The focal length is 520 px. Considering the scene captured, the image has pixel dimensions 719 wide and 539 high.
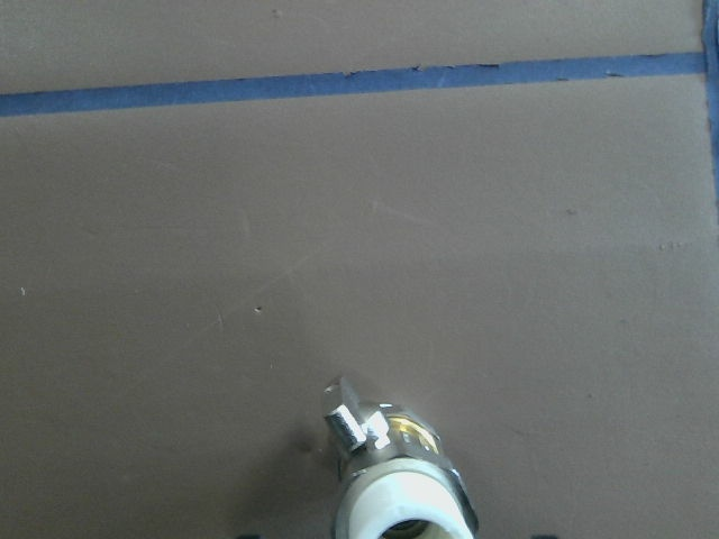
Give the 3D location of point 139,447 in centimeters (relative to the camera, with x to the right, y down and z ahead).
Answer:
(-9.5, 7.6, 22.6)

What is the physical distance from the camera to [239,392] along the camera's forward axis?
0.227 meters

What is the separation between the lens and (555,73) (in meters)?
0.235

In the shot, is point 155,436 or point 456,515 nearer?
point 456,515

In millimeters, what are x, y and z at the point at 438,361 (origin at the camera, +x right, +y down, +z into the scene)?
(35, 39, 230)

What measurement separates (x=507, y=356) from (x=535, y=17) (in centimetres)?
15.3

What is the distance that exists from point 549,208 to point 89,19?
22.1 cm

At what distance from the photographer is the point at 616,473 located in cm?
23.1

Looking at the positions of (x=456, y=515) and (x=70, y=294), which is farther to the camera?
(x=70, y=294)

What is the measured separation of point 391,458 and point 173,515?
0.124 meters

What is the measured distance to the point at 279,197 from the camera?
231 mm

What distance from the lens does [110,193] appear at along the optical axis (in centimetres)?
22.9

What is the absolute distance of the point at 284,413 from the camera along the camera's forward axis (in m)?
0.228

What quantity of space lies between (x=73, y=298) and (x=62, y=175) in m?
0.054

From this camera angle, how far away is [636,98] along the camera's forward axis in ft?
0.774

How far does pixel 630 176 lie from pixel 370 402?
15.4 cm

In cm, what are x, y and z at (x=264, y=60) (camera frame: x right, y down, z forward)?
(-4.2, -9.4, 23.2)

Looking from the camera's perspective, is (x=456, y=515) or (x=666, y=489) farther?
(x=666, y=489)

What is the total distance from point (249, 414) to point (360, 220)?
98mm

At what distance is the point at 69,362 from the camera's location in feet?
0.742

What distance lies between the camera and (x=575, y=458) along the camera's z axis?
0.756ft
